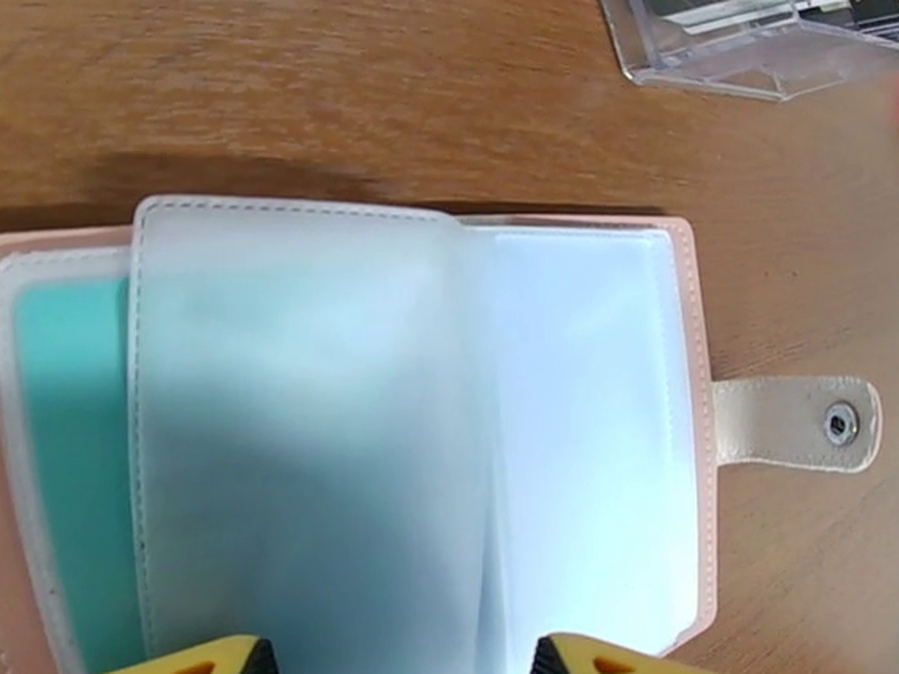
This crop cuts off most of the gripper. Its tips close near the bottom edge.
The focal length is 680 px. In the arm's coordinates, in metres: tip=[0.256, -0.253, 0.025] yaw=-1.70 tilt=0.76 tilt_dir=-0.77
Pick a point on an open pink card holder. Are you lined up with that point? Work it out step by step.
Open pink card holder: pixel (329, 424)
Going straight down, the gripper lands at: (397, 632)
Offset right in the picture ≈ -0.011 m
Offset up in the picture ≈ 0.034 m
Picture right, in the arm's axes = (cos(yaw), sin(yaw)) = (cos(-1.70), sin(-1.70)) = (-0.129, -0.992)
Picture up, in the arm's axes = (-sin(yaw), cos(yaw)) = (0.992, -0.129)
Move = offset right × picture right + offset up × picture up = -0.011 × (-0.129, -0.992) + 0.034 × (0.992, -0.129) = (0.035, 0.007) m
New position = tip + move = (0.256, -0.253) + (0.035, 0.007) = (0.291, -0.246) m
Length of the move = √(0.035² + 0.007²) = 0.036 m
Lined up (within 0.02 m)? 0.036 ≥ 0.02, so no
